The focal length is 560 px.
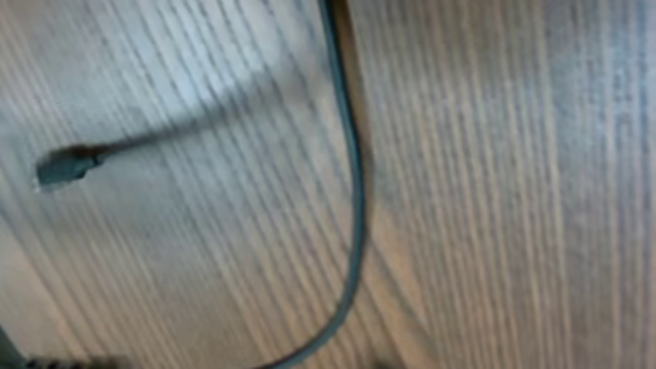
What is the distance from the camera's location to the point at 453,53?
0.531 feet

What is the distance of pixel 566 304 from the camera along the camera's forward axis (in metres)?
0.195

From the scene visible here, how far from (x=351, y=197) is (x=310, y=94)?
1.57 inches

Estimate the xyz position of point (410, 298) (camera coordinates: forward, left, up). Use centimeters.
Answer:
(21.3, -3.0, -4.2)

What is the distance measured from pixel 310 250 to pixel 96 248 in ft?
0.369

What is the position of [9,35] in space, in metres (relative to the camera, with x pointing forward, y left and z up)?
(0.204, 0.126, 0.059)

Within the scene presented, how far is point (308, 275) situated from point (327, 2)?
0.108m

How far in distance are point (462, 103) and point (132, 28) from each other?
0.112m

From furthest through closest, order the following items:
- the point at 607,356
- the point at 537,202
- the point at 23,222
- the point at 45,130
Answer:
the point at 23,222 > the point at 45,130 > the point at 607,356 > the point at 537,202

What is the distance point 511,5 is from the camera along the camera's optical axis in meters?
0.152

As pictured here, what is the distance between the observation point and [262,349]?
10.06 inches

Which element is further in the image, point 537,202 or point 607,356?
point 607,356

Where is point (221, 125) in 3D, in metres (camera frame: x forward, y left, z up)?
(0.197, 0.039, 0.021)

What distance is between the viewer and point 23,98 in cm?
21.9

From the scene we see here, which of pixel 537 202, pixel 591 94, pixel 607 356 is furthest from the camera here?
pixel 607 356

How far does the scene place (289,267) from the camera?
0.734 ft

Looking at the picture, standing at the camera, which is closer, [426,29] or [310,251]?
[426,29]

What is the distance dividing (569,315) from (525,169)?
57 millimetres

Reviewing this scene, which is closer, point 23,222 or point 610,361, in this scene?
point 610,361

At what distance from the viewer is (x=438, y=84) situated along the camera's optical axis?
6.61 inches

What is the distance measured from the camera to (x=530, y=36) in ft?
0.506

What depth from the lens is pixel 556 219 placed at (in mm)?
180

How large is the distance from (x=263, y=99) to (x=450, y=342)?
0.116 metres
